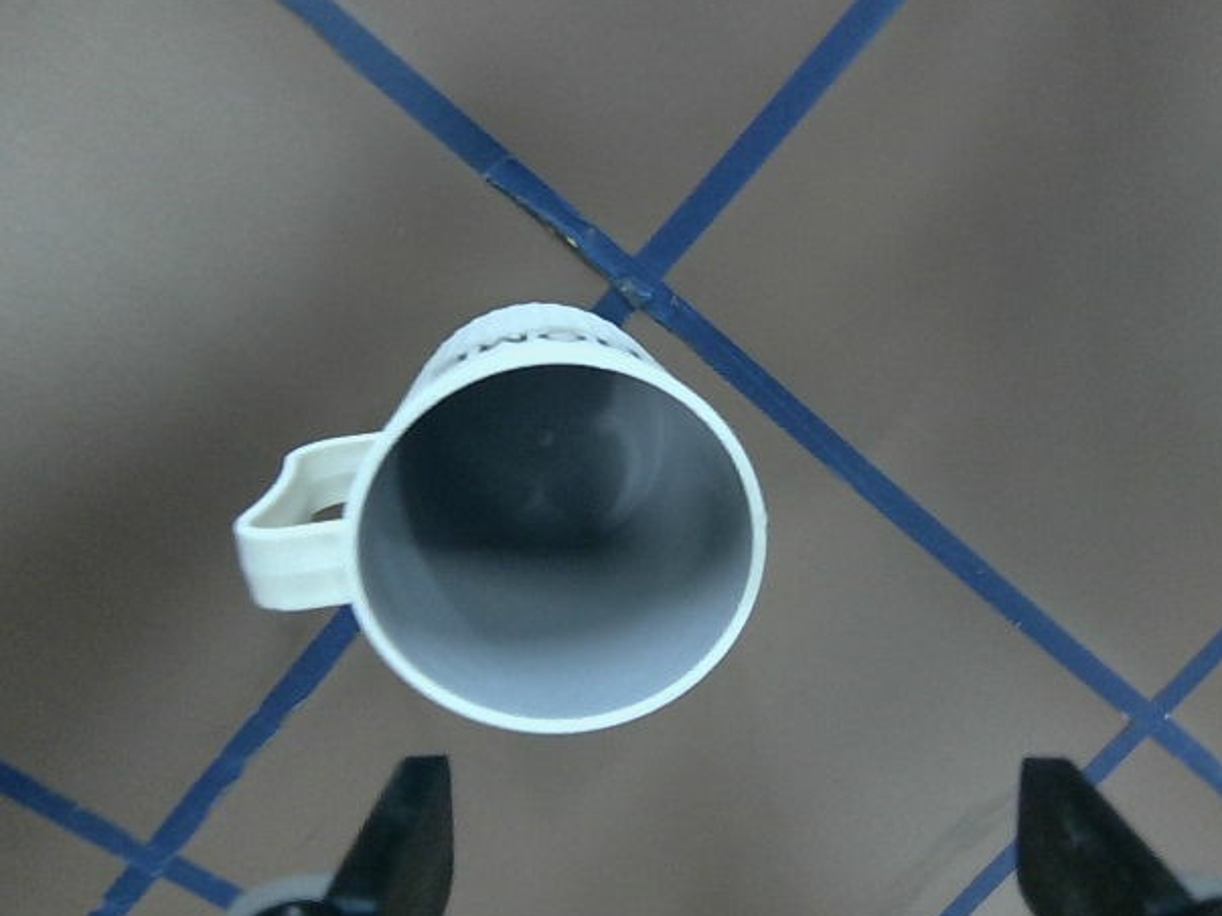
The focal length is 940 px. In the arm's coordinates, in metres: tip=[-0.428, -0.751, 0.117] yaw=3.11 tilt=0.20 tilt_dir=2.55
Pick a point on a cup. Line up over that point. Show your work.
Cup: at (542, 548)
Spot straight below the gripper: (678, 668)
Gap right in the picture ≈ -0.025 m
Gap up in the picture ≈ 0.000 m
Picture right, in the arm's axes = (cos(yaw), sin(yaw)) = (cos(3.11), sin(3.11)) = (-1.000, 0.032)
Picture up, in the arm's axes = (-sin(yaw), cos(yaw)) = (-0.032, -1.000)
Move = gap right × picture right + gap up × picture up = -0.025 × (-1.000, 0.032) + 0.000 × (-0.032, -1.000) = (0.025, -0.001) m
New position = tip + move = (-0.428, -0.751) + (0.025, -0.001) = (-0.403, -0.752) m
Distance to move = √(0.025² + (-0.001)²) = 0.025 m
Already lined up (within 0.02 m)? 0.025 ≥ 0.02, so no
